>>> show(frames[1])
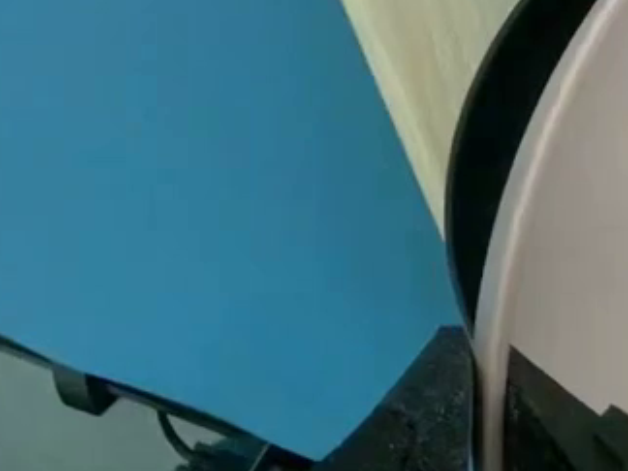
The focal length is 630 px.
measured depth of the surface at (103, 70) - 0.328 m.
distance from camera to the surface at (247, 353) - 0.359 m.
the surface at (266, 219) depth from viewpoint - 0.321 m.
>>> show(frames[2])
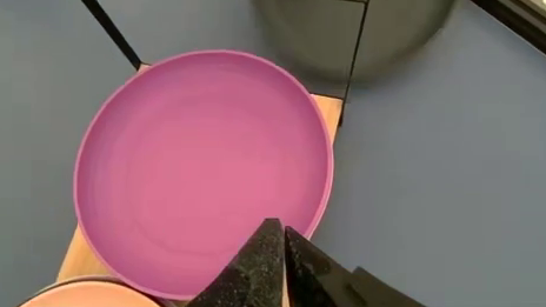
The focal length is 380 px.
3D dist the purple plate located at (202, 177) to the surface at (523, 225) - 0.269 m.
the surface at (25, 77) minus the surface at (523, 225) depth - 0.085 m.
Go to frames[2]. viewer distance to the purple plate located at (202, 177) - 0.290 m.
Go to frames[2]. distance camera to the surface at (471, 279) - 0.321 m.
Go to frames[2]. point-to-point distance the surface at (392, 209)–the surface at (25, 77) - 0.422 m.
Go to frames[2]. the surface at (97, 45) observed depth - 0.425 m.
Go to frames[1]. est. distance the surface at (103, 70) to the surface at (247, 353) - 0.164 m.
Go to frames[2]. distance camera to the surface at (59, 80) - 0.413 m.
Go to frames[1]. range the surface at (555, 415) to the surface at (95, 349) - 0.378 m.
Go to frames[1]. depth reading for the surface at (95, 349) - 0.408 m.
